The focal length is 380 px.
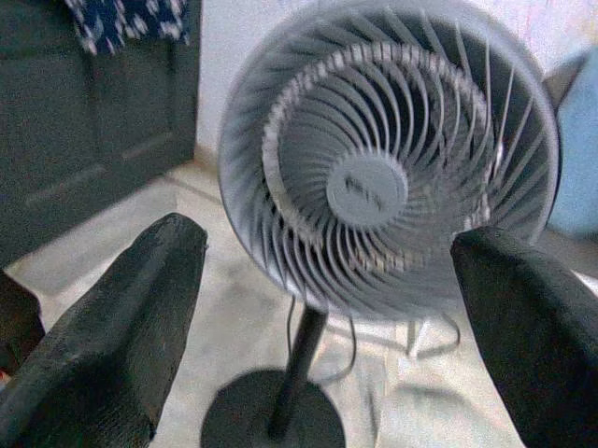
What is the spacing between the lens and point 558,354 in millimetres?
62

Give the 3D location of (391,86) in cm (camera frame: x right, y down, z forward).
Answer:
(6.3, -9.3, 26.3)

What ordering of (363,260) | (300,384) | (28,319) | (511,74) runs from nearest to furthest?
(511,74) → (363,260) → (28,319) → (300,384)

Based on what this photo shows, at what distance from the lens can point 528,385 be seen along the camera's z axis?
0.071 metres

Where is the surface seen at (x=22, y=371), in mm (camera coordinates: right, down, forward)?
(-41, 22, 56)

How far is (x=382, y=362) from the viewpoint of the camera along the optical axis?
946 millimetres

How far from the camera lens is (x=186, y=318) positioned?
0.294 feet

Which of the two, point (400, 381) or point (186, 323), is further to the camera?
point (400, 381)

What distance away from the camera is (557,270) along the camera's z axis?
0.072 m

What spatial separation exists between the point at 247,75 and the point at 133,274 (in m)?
0.240

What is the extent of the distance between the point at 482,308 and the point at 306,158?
0.754 feet

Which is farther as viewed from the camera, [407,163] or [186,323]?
[407,163]

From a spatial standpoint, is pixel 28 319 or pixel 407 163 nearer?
pixel 407 163

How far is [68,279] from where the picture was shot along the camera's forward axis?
93.8cm

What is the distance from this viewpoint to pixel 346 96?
27.6 centimetres

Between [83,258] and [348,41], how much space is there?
38.52 inches

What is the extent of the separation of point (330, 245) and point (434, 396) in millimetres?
765

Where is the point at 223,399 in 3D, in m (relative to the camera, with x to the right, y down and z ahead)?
(-0.165, 0.383, 0.801)

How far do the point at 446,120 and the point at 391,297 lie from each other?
14.8 cm

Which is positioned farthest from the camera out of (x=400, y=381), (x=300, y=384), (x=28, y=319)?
(x=400, y=381)

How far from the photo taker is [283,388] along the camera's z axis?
0.676m

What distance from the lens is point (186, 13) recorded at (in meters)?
0.993

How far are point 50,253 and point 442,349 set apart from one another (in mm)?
1065
